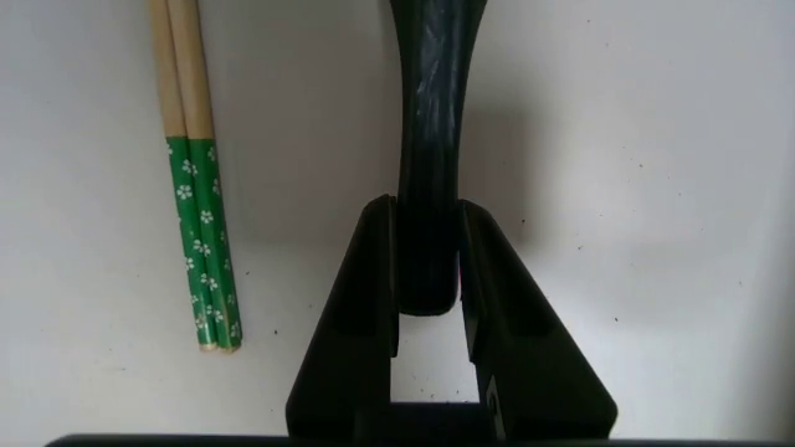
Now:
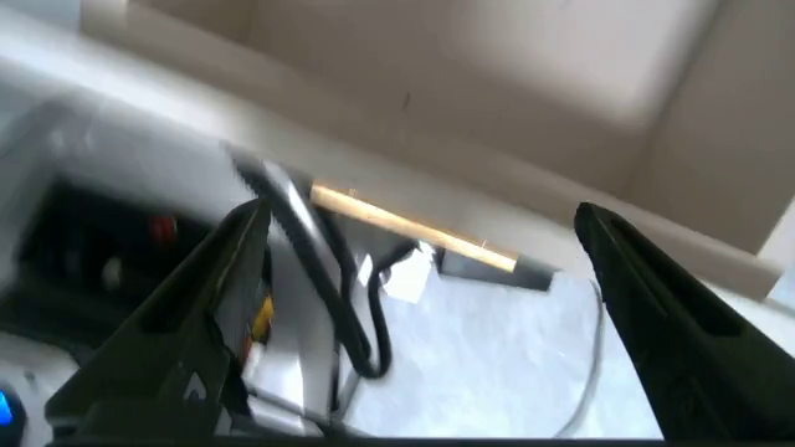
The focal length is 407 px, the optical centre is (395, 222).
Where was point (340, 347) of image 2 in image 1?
out of view
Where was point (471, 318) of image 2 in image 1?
out of view
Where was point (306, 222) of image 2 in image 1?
out of view
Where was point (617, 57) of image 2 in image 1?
[664, 395]
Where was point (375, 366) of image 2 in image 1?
out of view
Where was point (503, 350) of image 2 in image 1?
out of view
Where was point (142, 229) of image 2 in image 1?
out of view
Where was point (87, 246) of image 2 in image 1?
out of view
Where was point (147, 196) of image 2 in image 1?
out of view
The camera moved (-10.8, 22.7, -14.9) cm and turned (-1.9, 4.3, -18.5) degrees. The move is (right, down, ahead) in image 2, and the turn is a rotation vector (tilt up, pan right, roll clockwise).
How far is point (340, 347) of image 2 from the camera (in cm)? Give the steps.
Same point in image 1: out of view, so can't triangulate
Estimated depth ≈ 56.4 cm
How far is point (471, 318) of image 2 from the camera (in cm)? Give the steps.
Same point in image 1: out of view, so can't triangulate
Estimated depth ≈ 82.0 cm
